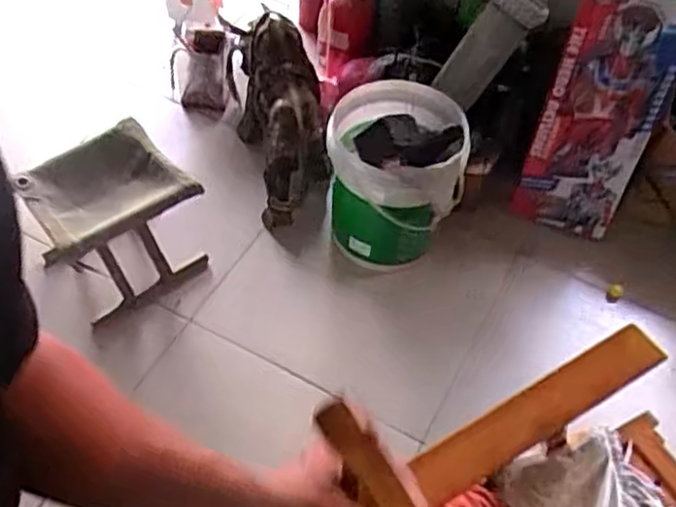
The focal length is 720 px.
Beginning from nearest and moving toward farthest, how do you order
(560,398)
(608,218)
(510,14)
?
(560,398)
(510,14)
(608,218)

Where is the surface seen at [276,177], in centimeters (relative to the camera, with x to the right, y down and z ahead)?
(-15.2, -18.8, 178.4)

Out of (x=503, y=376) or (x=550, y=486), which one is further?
(x=503, y=376)

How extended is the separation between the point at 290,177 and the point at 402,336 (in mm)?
479

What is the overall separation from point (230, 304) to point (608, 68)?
1.001 m

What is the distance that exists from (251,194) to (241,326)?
377mm

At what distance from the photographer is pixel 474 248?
6.074 feet

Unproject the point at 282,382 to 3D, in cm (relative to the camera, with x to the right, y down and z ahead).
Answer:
(-12.4, 28.6, 160.8)

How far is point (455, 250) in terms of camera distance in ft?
6.075

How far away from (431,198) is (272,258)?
0.473m

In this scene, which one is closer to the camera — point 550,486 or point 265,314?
point 550,486

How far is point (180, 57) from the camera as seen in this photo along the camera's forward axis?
194.6cm

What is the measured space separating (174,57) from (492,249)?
0.987 m

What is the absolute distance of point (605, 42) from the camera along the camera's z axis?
1.548 meters

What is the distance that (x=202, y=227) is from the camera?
1.786 m

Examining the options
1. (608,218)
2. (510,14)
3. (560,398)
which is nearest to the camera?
(560,398)

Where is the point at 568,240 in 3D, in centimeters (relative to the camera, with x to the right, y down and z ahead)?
(58.3, -3.3, 182.9)

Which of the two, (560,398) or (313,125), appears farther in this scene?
(313,125)

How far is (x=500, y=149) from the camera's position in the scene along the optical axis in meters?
1.807

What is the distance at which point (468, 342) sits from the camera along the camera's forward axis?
1807mm

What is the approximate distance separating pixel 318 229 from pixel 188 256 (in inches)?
12.69

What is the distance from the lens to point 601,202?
1.778 meters

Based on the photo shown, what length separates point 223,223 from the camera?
71.03 inches
